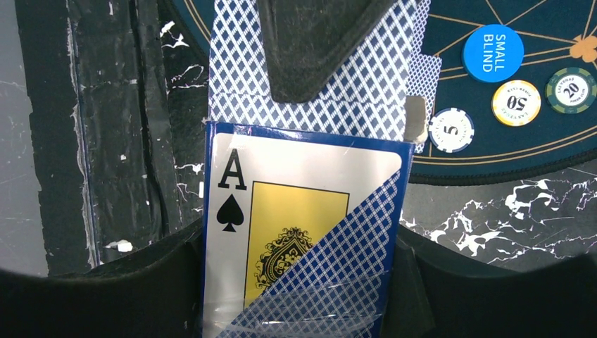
Please determine how far apart the point at (327, 260) and the point at (312, 306) are. Give it in cm. Measured in 3D, the distance from the point at (327, 260) to the point at (312, 306) is 1.6 cm.
What's the length of the vector from the point at (460, 92) to the point at (105, 233)? Give it in cm. distance from the point at (460, 92) to the point at (105, 233) is roughly 37.1 cm
As seen in the photo, which lies farther from the camera: the point at (460, 92) or the point at (327, 260)? Ranking the point at (460, 92) and the point at (327, 260) by depth, the farther comes out as the point at (460, 92).
